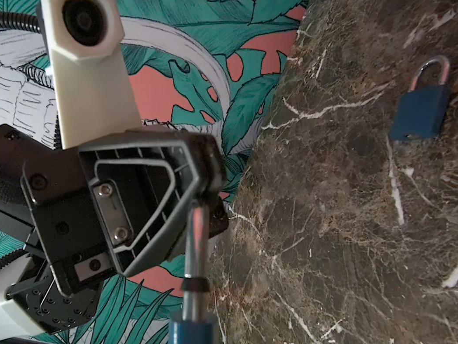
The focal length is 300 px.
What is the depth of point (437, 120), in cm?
22.1
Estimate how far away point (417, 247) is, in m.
0.219
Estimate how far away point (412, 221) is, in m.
0.227
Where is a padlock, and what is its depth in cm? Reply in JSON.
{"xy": [423, 104], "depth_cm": 23.2}
